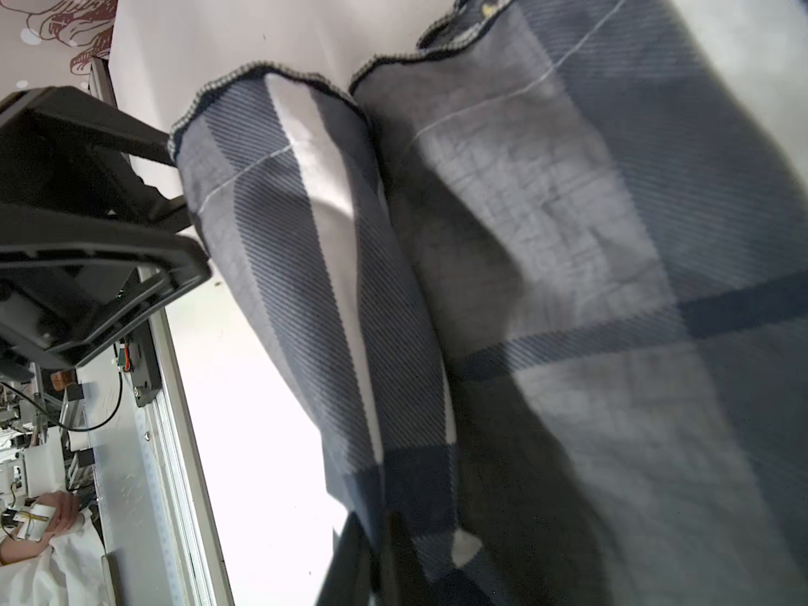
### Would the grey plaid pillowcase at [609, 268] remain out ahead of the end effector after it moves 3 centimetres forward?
no

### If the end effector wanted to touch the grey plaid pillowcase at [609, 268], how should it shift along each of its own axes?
right 0.053 metres / up 0.061 metres / forward 0.016 metres

